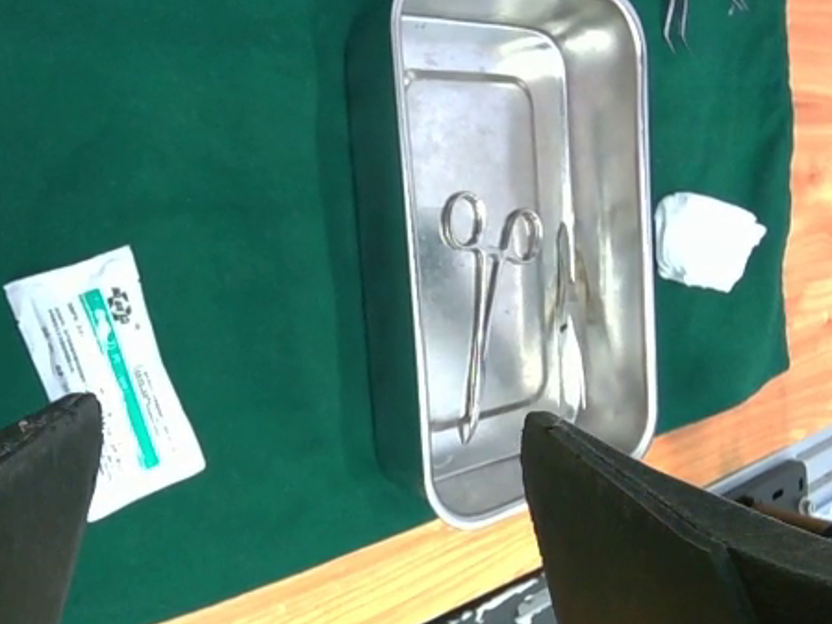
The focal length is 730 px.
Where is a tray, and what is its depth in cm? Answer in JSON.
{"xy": [499, 80], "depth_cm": 36.7}
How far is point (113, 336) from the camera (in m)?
0.271
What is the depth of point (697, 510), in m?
0.092
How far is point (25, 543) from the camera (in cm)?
11.2
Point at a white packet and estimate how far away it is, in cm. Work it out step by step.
Position in the image: (80, 315)
Opposite edges: (66, 267), (146, 494)
Size in pixels = √((146 - 66)² + (494 - 267)²) = 241 px
Real size ≈ 9.2 cm
Depth = focal length · real size / size in pixels = 730 · 9.2 / 241 = 27.9 cm
